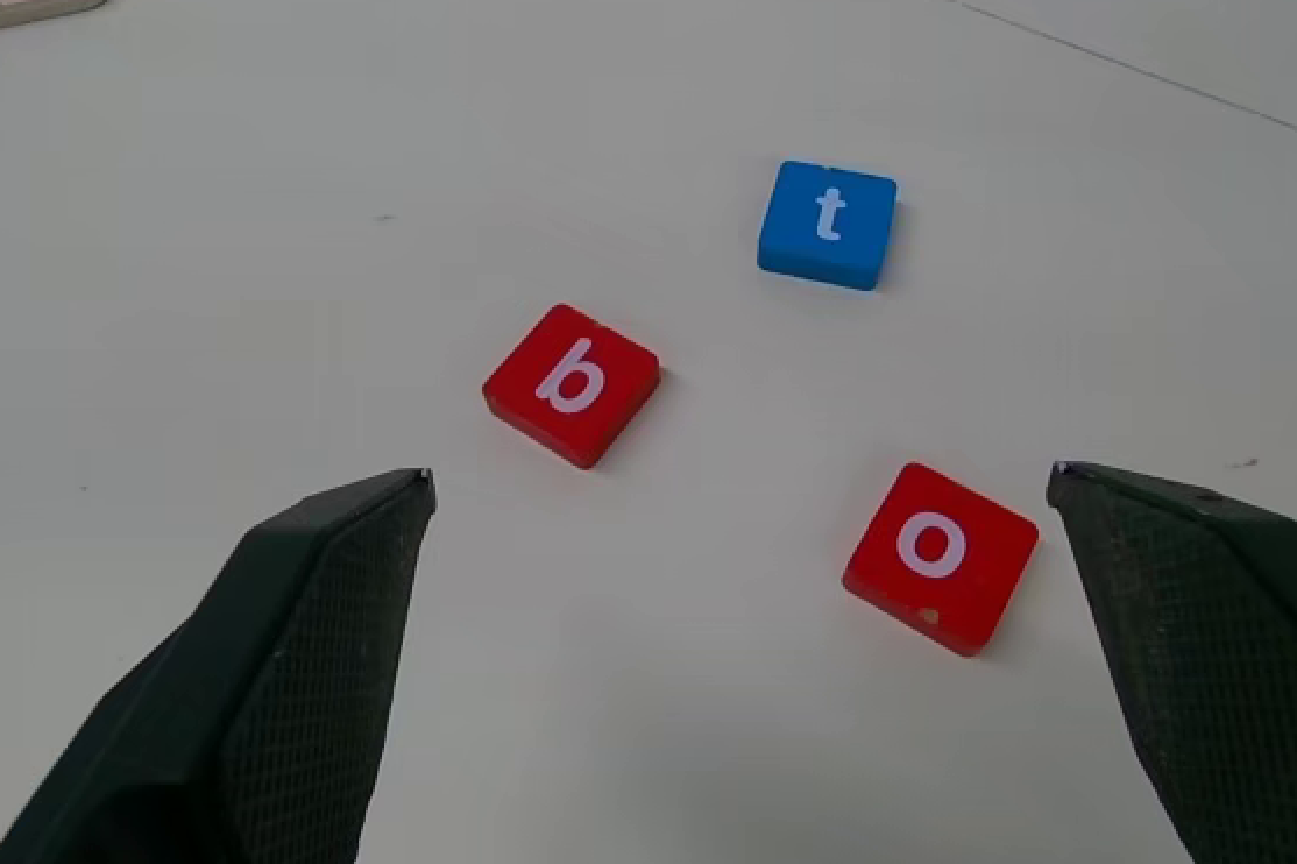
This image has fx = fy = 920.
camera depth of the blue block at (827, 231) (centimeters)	22.5
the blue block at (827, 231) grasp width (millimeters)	30
